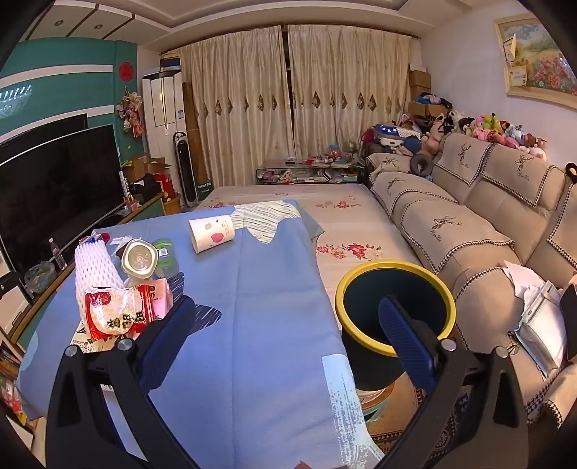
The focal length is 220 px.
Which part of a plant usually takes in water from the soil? The roots
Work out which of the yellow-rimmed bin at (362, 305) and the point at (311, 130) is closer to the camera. The yellow-rimmed bin at (362, 305), by the look of it.
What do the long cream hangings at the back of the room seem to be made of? Fabric
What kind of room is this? It looks like a living room with a long sofa, a television and curtains.
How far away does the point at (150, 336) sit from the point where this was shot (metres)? It's roughly 0.07 meters from the lens.
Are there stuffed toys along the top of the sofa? Yes, a row of colourful stuffed toys sits along the top of the sofa.
